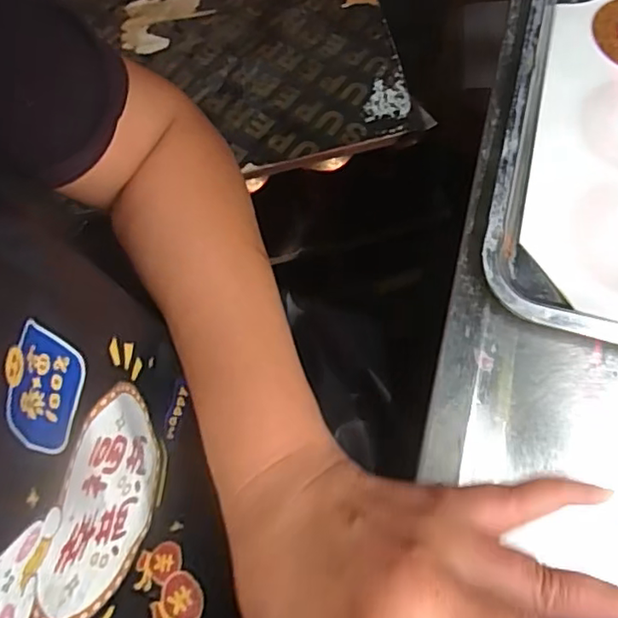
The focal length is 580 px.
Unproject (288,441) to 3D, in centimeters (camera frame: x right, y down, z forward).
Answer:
(-0.6, 5.2, 27.3)

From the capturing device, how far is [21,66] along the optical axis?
0.245 metres

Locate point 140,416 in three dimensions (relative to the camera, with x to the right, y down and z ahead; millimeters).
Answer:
(-72, 42, 291)

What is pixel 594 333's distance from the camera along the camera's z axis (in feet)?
1.066

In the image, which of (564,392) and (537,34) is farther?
(537,34)

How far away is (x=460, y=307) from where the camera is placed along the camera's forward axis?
35.1 centimetres

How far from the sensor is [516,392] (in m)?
0.341

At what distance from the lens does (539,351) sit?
1.128ft

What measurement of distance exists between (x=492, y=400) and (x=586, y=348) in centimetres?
6.7

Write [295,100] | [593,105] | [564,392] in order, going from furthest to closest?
1. [295,100]
2. [593,105]
3. [564,392]

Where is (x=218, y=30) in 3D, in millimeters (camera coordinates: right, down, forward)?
(-109, -338, 657)

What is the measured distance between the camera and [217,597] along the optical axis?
0.355m

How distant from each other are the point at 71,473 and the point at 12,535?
0.029 m

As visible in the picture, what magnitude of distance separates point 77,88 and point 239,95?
1.233ft

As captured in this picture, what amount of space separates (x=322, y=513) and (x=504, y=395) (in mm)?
140

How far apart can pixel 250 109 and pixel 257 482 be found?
0.445m

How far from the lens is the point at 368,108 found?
578mm

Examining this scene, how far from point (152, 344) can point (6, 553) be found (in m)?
0.113

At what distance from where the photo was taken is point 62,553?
0.250 meters

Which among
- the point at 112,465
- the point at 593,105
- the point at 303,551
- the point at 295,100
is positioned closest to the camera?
the point at 303,551

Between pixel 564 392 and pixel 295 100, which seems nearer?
pixel 564 392

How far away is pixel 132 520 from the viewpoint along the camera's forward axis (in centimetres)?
29.4
